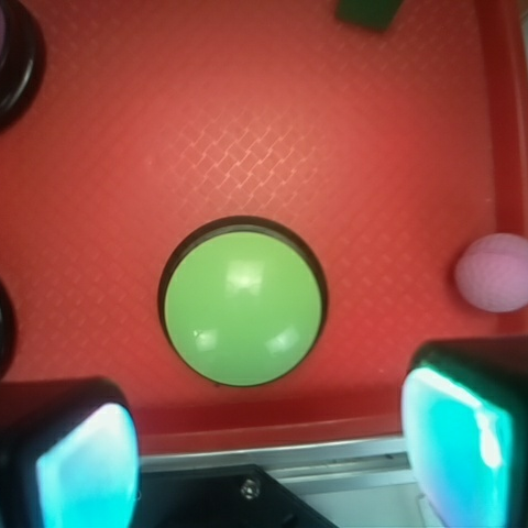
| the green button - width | 7.3 cm |
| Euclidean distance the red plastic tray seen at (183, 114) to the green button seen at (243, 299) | 10.5 cm |
